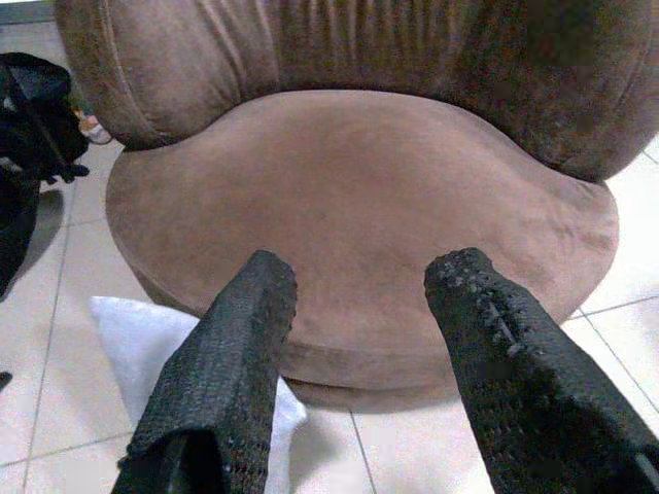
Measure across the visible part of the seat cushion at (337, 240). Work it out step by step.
True span ≈ 72.5 cm
Edges: (115, 240), (616, 240)
Span in pixels = 616 - 115 = 501 px
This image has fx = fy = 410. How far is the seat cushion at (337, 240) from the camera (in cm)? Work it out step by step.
Depth = focal length * true span / span in pixels = 410 * 72.5 / 501 = 59.3 cm
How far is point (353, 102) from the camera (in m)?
0.76
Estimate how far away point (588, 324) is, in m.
0.93
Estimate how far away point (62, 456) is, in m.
0.75
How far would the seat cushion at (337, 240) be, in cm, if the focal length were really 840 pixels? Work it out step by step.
Depth = focal length * true span / span in pixels = 840 * 72.5 / 501 = 121.6 cm
